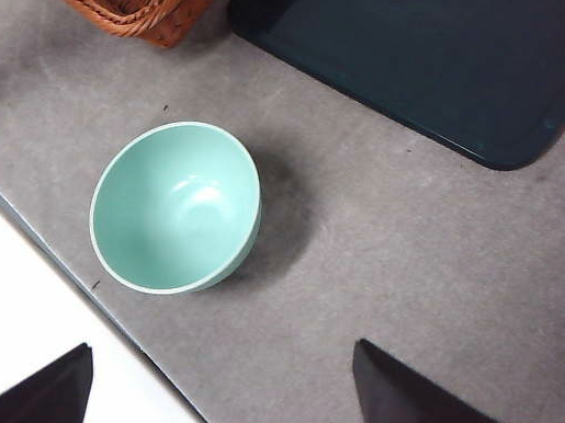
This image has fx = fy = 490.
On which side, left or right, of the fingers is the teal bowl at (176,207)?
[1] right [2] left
2
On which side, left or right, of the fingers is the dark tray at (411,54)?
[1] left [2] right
2
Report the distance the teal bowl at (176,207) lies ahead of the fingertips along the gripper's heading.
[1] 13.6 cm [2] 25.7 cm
2
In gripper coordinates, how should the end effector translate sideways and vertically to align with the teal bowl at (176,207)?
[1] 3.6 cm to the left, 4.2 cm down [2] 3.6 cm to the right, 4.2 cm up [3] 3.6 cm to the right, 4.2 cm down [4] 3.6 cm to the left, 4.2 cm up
1
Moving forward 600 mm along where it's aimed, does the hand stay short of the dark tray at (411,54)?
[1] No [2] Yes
1
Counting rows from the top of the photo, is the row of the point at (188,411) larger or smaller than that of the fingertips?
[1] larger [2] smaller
1
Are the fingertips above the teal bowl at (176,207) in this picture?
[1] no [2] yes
1
